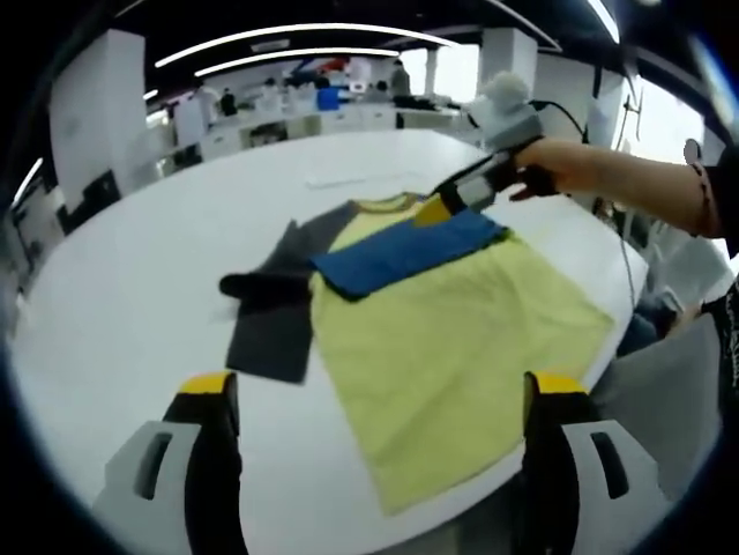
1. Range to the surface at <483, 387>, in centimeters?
About 19.3 centimeters.
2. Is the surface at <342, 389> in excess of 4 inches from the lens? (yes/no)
Yes.
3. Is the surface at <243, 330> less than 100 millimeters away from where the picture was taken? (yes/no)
No.
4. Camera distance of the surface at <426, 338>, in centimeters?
About 23.5 centimeters.
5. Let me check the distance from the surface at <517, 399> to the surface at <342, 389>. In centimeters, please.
About 16.3 centimeters.
